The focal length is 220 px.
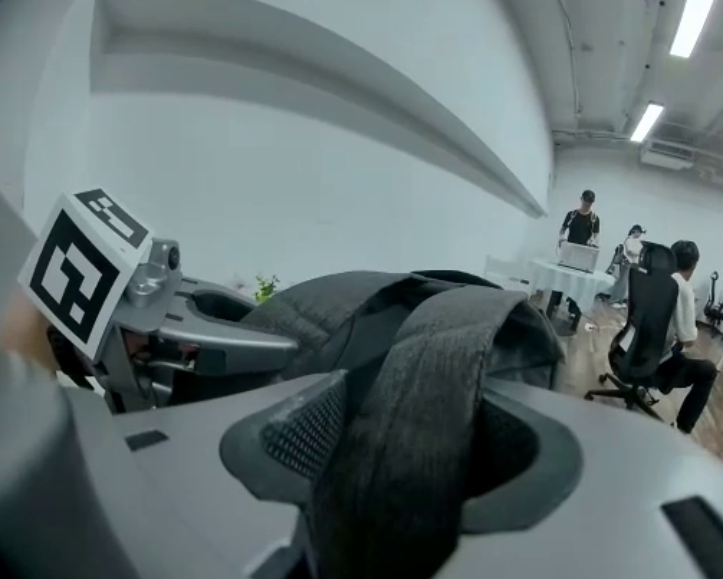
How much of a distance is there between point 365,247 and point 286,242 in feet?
0.952

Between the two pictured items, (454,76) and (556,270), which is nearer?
(454,76)

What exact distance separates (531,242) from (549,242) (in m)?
1.075

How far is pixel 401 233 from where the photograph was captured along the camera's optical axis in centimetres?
86.3

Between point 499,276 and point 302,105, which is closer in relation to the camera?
point 302,105

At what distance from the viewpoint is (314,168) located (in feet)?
1.790

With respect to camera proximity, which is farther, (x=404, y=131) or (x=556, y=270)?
(x=556, y=270)

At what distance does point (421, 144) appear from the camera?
0.774 meters

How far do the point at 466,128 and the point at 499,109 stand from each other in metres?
0.535

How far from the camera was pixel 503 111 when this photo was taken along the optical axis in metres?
0.902

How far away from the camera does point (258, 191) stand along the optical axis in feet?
1.572

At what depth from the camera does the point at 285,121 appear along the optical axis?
448 millimetres

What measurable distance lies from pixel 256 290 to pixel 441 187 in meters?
0.934

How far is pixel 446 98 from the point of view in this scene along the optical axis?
1.827 ft

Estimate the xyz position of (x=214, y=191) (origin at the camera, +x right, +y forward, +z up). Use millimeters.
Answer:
(-334, 418, 208)

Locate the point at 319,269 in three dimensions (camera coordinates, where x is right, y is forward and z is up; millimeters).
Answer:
(-129, 668, 61)

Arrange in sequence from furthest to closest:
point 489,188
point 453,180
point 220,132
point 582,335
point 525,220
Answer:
point 525,220 → point 582,335 → point 489,188 → point 453,180 → point 220,132

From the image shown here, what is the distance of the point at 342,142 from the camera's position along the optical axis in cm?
56.7

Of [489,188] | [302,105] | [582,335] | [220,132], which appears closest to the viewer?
[220,132]

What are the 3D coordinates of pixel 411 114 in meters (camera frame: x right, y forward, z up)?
(0.176, 0.659, 0.671)

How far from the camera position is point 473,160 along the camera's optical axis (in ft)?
3.571

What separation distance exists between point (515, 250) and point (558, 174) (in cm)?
304.6

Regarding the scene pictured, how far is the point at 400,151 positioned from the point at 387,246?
1.231 ft
